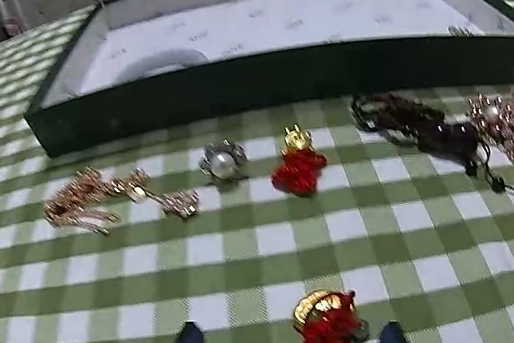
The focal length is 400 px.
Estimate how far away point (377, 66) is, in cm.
20.6
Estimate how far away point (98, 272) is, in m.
0.16
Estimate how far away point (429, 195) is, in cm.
16.9
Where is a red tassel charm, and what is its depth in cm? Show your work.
Position in the image: (301, 165)
Opposite edges: (282, 156), (321, 168)
Span in pixels = sqrt((321 - 282)^2 + (168 - 156)^2) = 41 px
Physical span: about 1.8 cm
Distance = focal length * physical span / span in pixels = 400 * 1.8 / 41 = 17.6 cm
